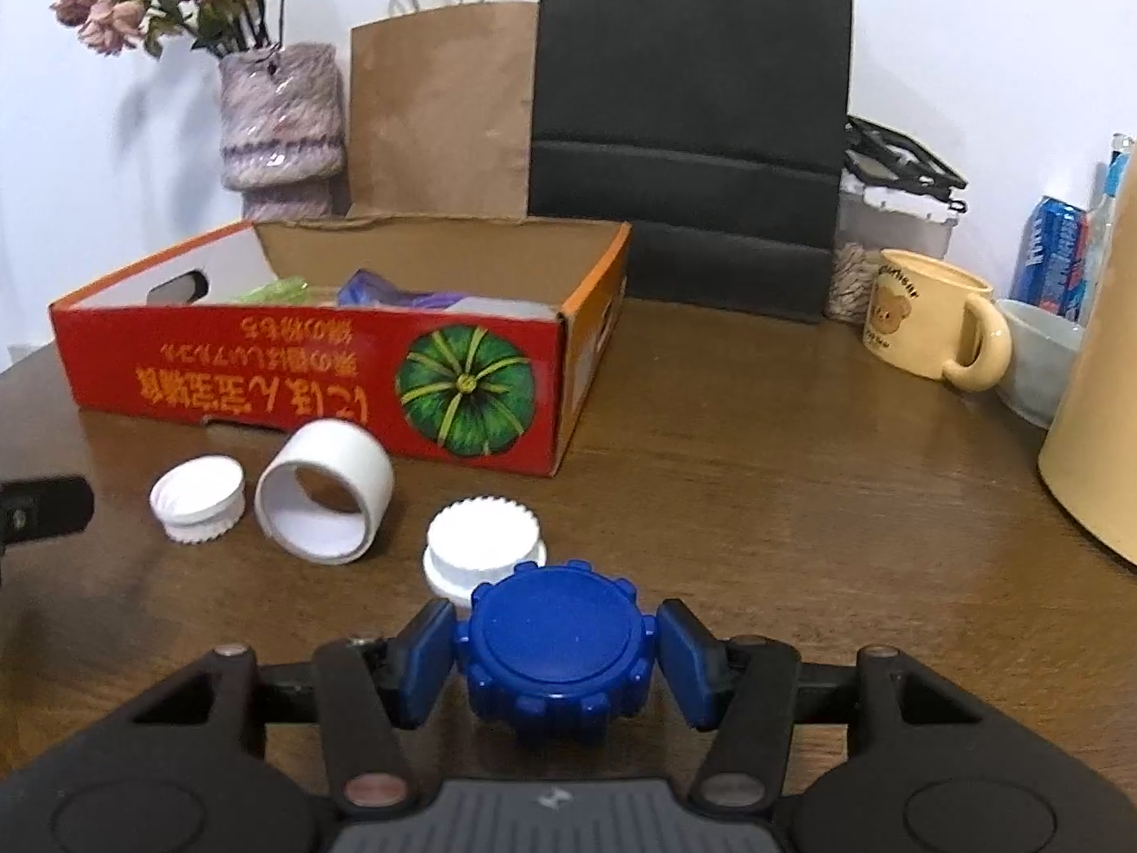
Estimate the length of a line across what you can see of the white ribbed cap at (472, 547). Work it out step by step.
Physical size ≈ 4.2 cm
Endpoints: (424, 576), (532, 513)
Size in pixels = √((532 - 424)² + (576 - 513)²) = 125 px
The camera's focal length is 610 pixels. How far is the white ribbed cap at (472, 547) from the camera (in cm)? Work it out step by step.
Depth = focal length · physical size / size in pixels = 610 · 4.2 / 125 = 20.5 cm
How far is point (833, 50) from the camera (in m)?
0.347
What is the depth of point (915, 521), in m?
0.238
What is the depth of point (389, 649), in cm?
10.6
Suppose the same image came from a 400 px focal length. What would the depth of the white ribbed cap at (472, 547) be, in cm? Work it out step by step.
Depth = focal length · physical size / size in pixels = 400 · 4.2 / 125 = 13.4 cm
